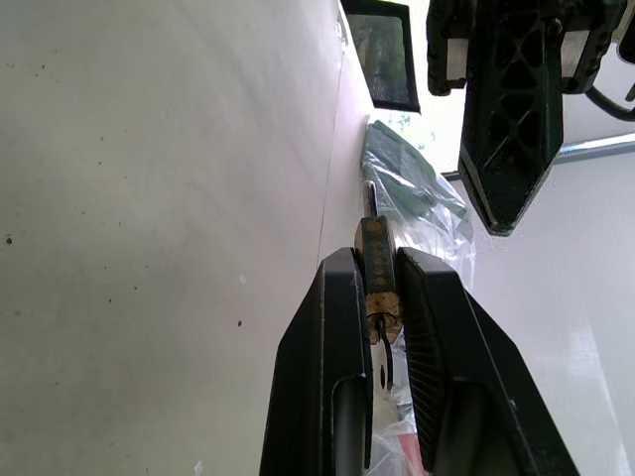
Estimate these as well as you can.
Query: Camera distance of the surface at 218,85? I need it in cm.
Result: 24.1 cm.
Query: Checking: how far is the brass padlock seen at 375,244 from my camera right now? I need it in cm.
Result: 9.9 cm.
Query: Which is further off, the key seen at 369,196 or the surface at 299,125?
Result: The surface at 299,125.
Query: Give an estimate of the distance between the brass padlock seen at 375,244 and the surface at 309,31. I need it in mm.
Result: 418 mm.
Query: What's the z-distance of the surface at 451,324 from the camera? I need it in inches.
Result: 2.6 in.
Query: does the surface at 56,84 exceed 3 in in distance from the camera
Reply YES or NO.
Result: YES.
